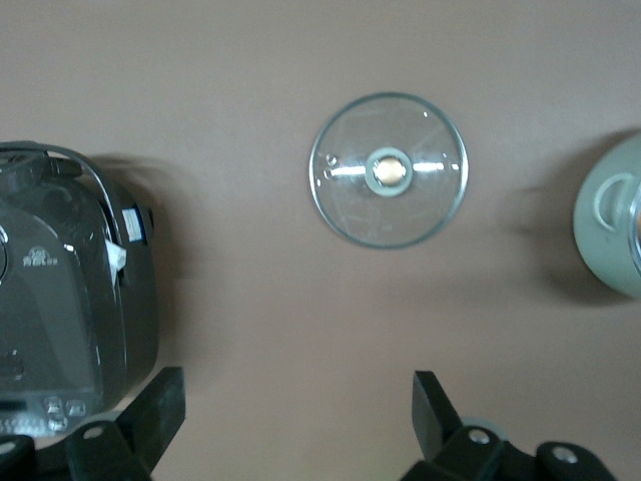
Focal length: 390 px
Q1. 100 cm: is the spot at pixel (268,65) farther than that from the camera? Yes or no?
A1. no

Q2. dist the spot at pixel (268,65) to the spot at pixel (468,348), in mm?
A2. 551 mm

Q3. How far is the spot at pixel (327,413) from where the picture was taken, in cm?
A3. 66.0 cm

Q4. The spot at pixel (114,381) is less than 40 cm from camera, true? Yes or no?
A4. no

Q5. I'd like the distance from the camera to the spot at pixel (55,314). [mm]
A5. 469 mm

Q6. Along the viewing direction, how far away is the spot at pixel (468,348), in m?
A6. 0.632 m

